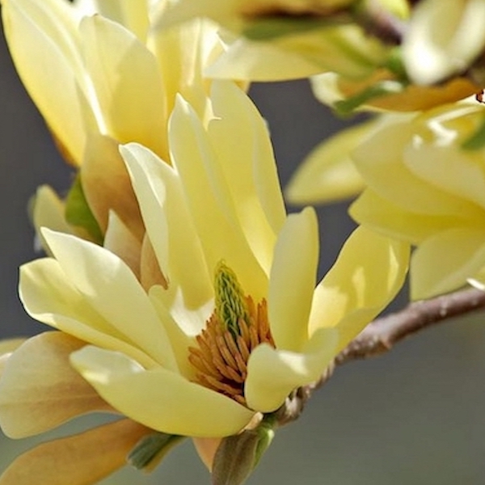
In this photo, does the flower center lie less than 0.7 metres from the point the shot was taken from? yes
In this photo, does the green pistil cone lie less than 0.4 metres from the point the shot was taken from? no
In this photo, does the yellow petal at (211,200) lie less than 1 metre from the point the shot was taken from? yes
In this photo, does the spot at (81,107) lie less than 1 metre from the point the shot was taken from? yes
